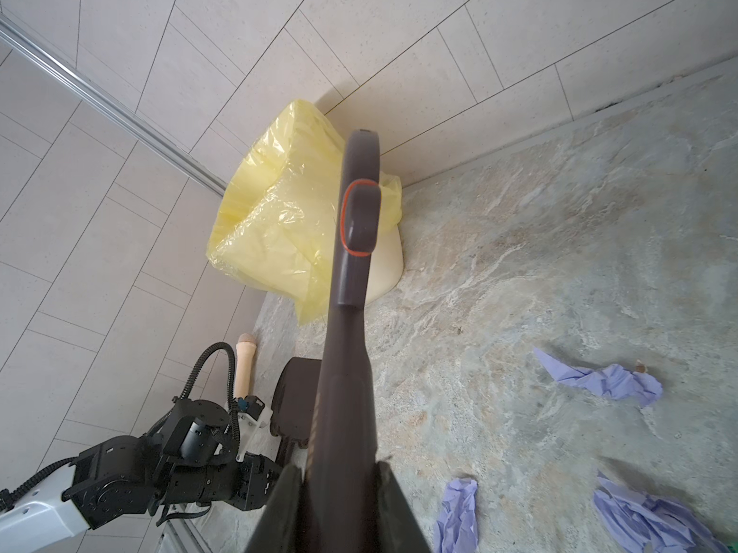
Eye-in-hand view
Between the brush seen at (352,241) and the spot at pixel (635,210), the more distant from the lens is the spot at pixel (635,210).
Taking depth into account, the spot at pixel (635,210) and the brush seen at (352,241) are 392 millimetres apart.
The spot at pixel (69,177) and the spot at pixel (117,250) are 171 millimetres apart.
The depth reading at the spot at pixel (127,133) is 740 millimetres.
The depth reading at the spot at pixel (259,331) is 813 millimetres.
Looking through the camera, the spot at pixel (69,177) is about 650 millimetres away.
